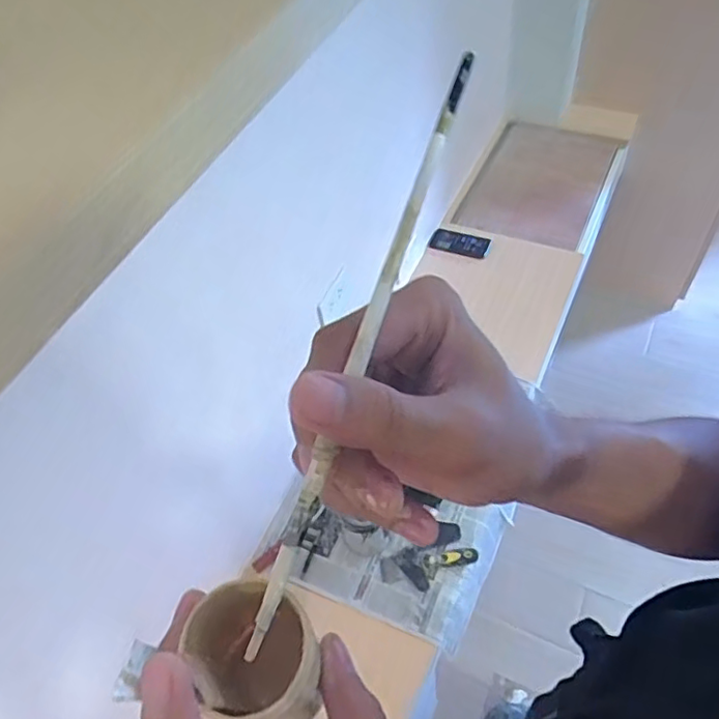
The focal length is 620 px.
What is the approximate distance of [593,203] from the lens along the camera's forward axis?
181.9 centimetres

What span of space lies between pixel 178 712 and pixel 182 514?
947 mm

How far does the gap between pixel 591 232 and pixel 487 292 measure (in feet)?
1.171

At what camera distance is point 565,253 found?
1689 millimetres

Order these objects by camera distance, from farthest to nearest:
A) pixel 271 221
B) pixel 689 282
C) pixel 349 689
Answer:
pixel 689 282 > pixel 271 221 > pixel 349 689

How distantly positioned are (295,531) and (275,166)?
1.277 meters

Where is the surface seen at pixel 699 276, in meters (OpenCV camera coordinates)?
(1.288, -0.316, 2.353)

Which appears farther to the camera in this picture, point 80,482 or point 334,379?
point 80,482

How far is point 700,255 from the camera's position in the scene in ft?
7.498

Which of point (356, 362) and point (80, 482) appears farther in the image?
point (80, 482)

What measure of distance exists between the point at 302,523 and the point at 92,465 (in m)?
0.895

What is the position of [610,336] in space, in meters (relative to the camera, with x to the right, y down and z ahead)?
(0.937, -0.087, 2.319)

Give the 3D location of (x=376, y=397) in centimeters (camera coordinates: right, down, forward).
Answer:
(0.5, 1.1, 17.7)

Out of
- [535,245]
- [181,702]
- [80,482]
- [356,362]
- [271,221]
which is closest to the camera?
[181,702]

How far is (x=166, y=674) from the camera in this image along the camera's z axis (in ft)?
0.470

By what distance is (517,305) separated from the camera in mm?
2027

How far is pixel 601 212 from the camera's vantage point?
6.081 feet

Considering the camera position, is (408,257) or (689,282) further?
(689,282)

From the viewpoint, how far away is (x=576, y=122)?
1.942m

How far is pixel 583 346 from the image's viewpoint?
2.311 m

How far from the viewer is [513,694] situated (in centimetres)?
128.2

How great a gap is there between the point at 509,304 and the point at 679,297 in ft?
2.665

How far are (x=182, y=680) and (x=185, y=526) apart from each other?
37.68 inches
